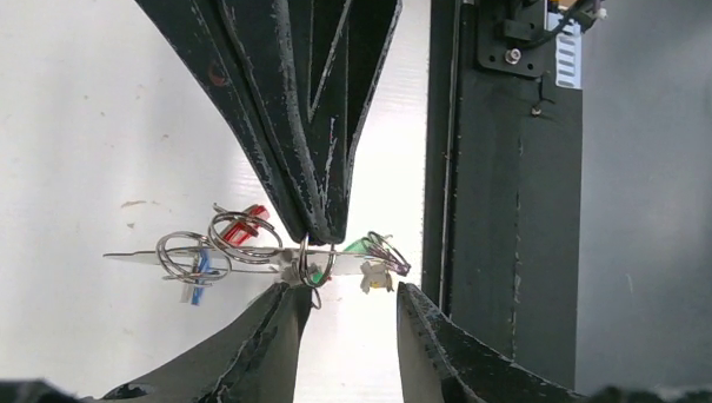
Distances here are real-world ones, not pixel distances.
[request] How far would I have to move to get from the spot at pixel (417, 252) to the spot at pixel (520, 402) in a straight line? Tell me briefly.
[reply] Just about 36.9 centimeters.
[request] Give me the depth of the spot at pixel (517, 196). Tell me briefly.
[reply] About 46.7 centimeters from the camera.
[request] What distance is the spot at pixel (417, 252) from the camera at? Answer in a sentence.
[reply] The depth is 43.3 centimeters.
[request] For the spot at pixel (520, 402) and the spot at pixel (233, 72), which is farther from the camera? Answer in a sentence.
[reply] It would be the spot at pixel (233, 72).
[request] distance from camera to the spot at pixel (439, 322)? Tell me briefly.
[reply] Estimated at 10.8 centimeters.
